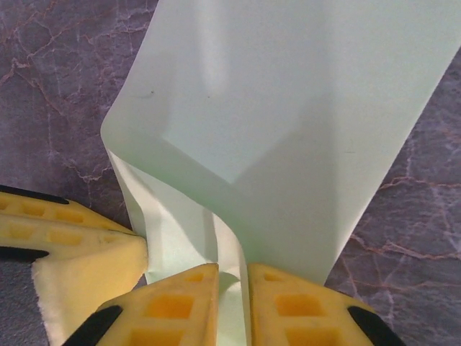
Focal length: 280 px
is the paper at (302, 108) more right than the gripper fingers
yes
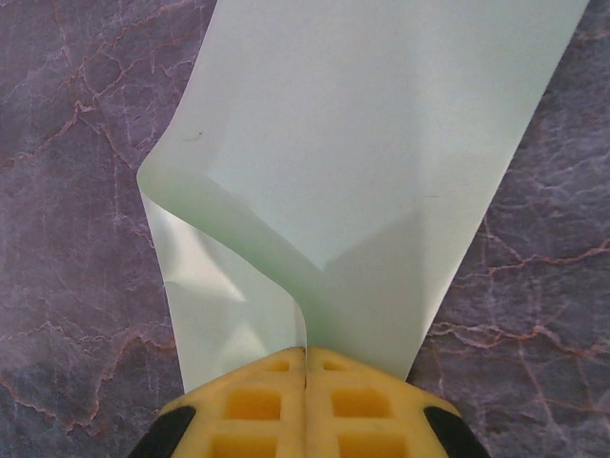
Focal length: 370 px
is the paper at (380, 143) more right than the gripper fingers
yes
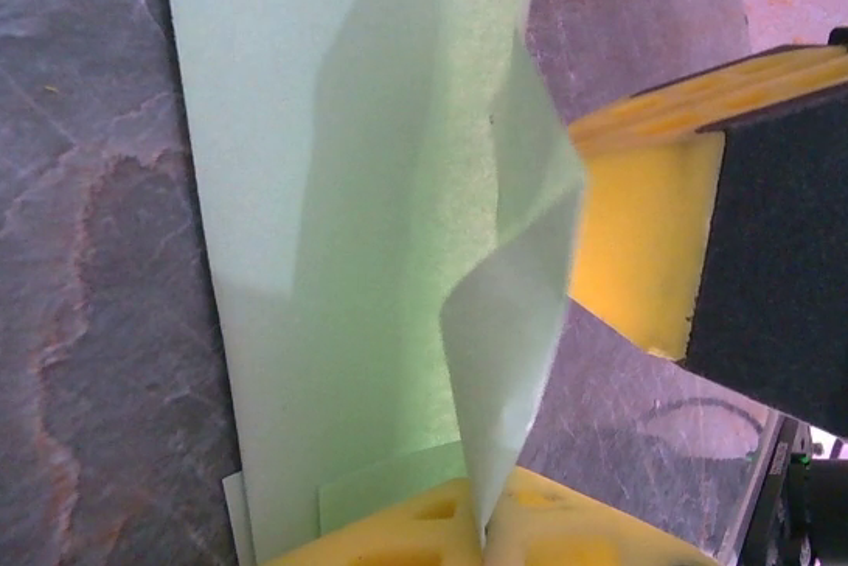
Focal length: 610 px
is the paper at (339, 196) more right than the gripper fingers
no
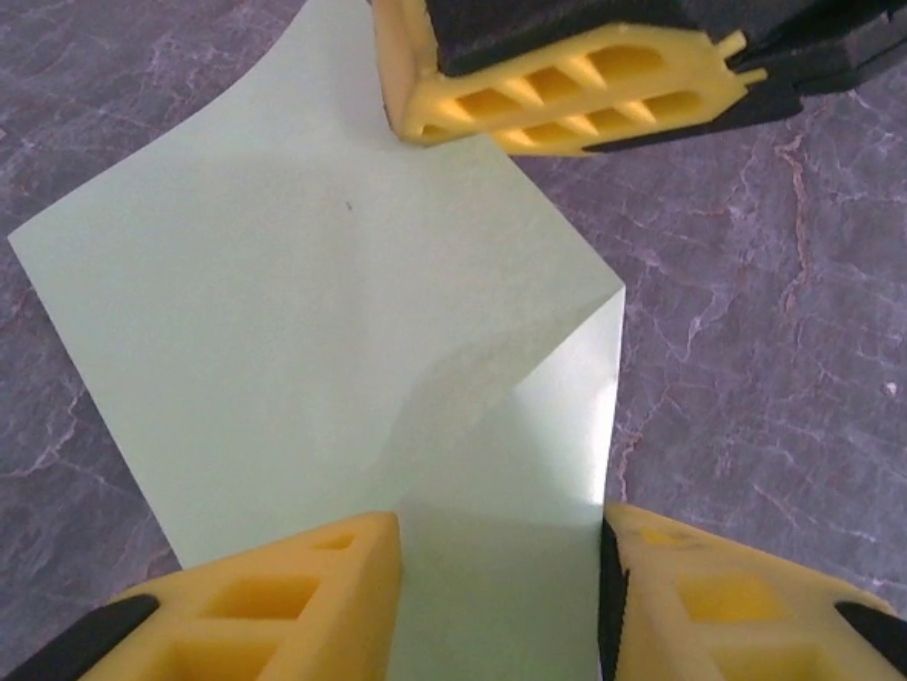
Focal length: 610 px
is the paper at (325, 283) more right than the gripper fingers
no
